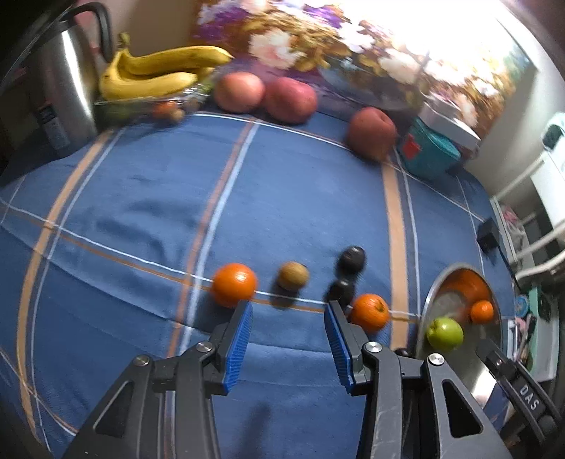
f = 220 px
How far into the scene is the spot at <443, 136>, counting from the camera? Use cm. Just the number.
24.9
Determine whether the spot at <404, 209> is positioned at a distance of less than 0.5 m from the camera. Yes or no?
Yes
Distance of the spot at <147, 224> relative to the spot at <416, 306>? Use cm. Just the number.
30.5
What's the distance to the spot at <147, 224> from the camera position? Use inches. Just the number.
7.2
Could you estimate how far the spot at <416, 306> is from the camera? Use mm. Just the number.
213
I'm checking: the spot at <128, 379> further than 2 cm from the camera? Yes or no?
Yes
